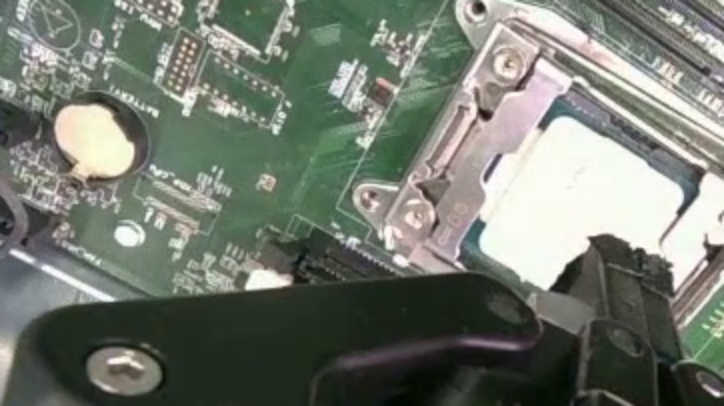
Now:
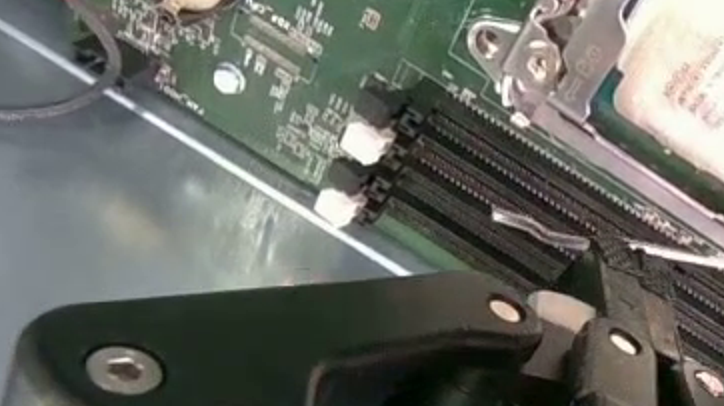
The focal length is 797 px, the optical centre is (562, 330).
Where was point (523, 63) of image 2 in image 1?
[401, 216]
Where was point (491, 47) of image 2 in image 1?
[373, 203]
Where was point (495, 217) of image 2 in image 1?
hidden
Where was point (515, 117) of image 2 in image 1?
[395, 258]
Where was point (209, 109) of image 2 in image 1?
[106, 259]
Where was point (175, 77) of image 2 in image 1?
[73, 232]
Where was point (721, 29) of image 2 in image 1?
[560, 188]
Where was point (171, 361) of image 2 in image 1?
on the gripper
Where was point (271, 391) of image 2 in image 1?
on the gripper
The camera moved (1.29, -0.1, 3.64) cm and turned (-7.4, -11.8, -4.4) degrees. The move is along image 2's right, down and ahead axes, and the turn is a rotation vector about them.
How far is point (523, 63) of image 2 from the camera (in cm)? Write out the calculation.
Match in image 1: (401, 216)
Lens distortion: small
With the camera's turn undone = (401, 216) rotated by (7.4, 11.8, 4.4) degrees = (578, 105)
Disparity in x = 578 − 523 = 55 px
Pixels from centre = 578 − 562 = 16 px
Depth = (focal length × move right − pixels from centre × move ahead) ÷ disparity = (797 × 1.29 − 16 × 3.64) ÷ 55 = (1028.13 − 58.24) ÷ 55 = 969.89 ÷ 55 = 17.6 cm
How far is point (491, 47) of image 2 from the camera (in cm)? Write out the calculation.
Match in image 1: (373, 203)
Lens distortion: small
With the camera's turn undone = (373, 203) rotated by (7.4, 11.8, 4.4) degrees = (552, 91)
Disparity in x = 552 − 491 = 61 px
Pixels from centre = 552 − 562 = -10 px
Depth = (focal length × move right − pixels from centre × move ahead) ÷ disparity = (797 × 1.29 − (-10) × 3.64) ÷ 61 = (1028.13 − (-36.4)) ÷ 61 = 1064.53 ÷ 61 = 17.5 cm
